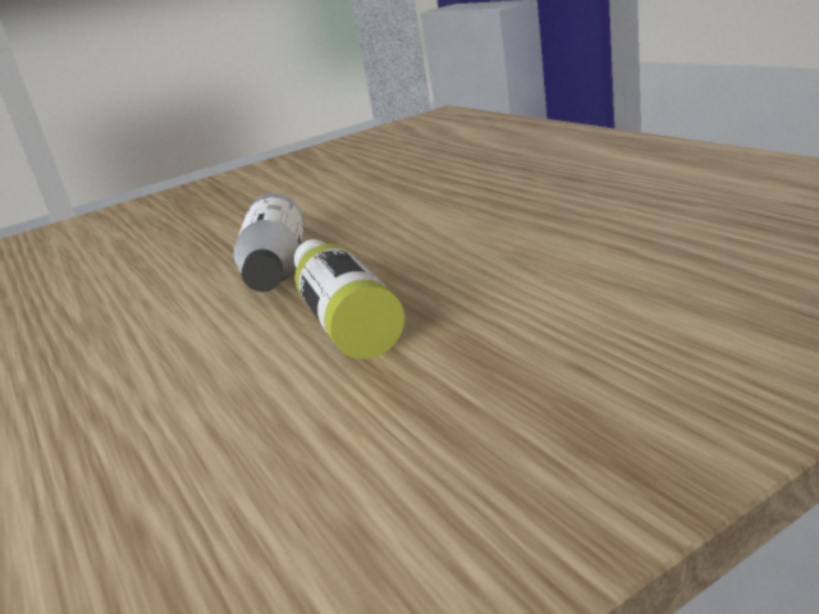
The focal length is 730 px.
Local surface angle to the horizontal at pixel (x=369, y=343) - 90 deg
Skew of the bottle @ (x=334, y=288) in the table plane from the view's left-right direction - 68 deg
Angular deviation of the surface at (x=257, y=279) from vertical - 0 deg
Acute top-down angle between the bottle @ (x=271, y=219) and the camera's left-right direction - 85 deg
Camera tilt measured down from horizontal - 26 deg
